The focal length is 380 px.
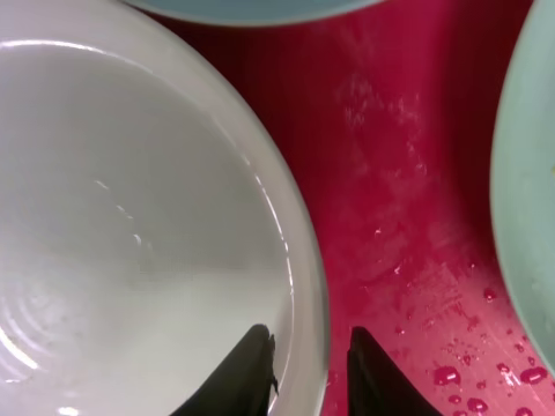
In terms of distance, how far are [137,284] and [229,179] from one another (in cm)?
5.1

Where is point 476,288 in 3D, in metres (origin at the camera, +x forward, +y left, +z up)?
(0.111, -0.062, -0.025)

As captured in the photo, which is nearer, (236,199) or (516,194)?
(516,194)

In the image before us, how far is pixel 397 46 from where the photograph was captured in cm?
10.2

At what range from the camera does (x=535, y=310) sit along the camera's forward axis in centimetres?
9.6

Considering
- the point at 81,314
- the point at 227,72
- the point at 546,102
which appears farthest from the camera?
the point at 81,314

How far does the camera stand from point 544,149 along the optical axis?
9.5 centimetres

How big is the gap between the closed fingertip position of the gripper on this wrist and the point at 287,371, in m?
0.036

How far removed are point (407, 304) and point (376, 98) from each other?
0.065 m

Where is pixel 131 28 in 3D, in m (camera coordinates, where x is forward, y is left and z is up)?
(0.107, 0.040, 0.050)

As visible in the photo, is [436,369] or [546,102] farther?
[436,369]

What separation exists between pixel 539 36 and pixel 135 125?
11.3 centimetres

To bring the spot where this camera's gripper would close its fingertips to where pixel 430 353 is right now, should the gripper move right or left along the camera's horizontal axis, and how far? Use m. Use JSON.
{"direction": "right", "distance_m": 0.043}

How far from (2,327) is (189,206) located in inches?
3.47

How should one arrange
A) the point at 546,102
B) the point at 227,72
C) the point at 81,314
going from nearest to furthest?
the point at 546,102, the point at 227,72, the point at 81,314

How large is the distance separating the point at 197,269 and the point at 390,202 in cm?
6.6

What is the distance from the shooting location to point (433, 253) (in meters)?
0.112

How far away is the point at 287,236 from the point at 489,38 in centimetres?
8.0

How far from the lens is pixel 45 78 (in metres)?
0.120

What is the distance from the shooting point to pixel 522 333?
0.366ft

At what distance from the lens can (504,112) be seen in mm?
86

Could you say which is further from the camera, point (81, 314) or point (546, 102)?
point (81, 314)

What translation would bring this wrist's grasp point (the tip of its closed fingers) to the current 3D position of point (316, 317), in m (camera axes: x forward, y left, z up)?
(0.025, -0.005, -0.001)

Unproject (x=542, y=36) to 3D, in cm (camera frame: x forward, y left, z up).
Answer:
(8.6, -6.5, 4.2)

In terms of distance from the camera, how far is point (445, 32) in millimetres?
98

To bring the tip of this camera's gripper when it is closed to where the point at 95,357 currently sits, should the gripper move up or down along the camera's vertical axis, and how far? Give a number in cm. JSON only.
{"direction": "down", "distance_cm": 2.0}

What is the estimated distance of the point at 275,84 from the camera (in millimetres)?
112
